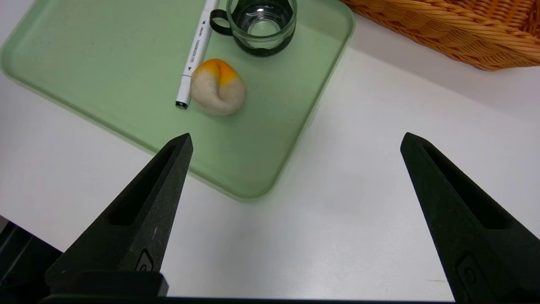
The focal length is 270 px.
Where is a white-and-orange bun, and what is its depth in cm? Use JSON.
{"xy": [218, 87], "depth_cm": 29.2}
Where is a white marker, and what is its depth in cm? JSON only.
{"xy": [197, 50], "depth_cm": 32.8}
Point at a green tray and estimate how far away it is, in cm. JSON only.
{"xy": [94, 52], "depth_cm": 34.4}
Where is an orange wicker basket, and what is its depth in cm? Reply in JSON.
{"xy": [482, 32], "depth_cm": 24.2}
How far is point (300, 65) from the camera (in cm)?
33.3
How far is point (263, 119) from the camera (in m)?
0.322
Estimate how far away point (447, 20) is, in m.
0.247
